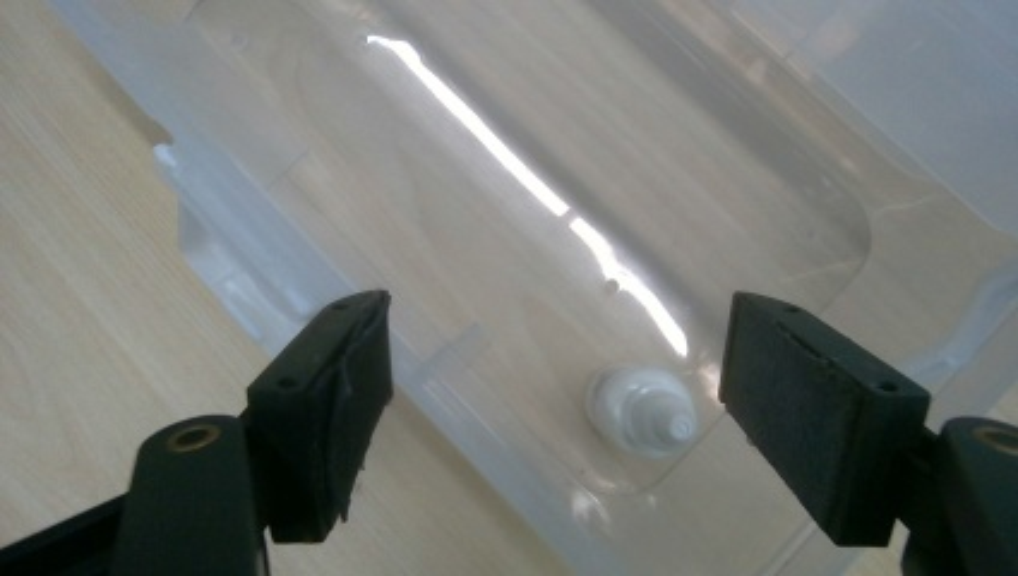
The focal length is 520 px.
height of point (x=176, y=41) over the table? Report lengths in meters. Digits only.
0.000
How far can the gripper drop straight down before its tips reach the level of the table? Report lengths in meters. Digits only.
0.117
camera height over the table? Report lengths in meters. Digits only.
0.230
